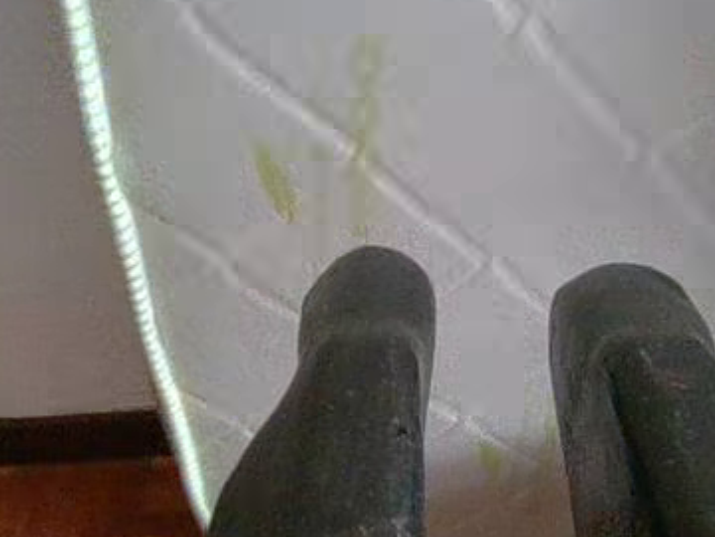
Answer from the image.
Ranking the spot at (652, 400) and the spot at (114, 110) by depth, the farther comes out as the spot at (114, 110).
The Euclidean distance from the spot at (467, 289) to the spot at (426, 170) measures 3.7 in.
In camera coordinates, the spot at (191, 374) has a depth of 20.3 in.
Measured point to point, the spot at (191, 374) and the spot at (370, 462) are 18.4 in apart.
Of the pair the spot at (211, 12) and the spot at (370, 462), the one farther out is the spot at (211, 12).
